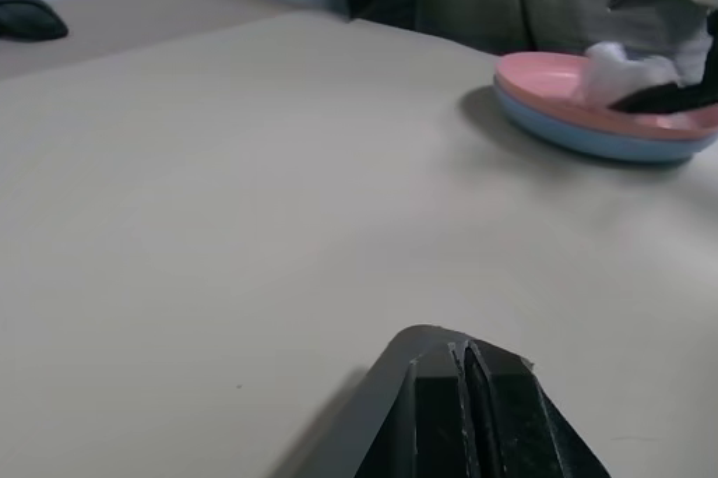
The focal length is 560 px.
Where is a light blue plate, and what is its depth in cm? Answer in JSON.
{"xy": [602, 144], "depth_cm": 38.9}
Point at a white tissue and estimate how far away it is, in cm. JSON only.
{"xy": [612, 77], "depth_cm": 41.2}
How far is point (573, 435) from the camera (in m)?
0.070
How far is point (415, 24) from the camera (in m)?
0.827
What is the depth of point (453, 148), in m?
0.397
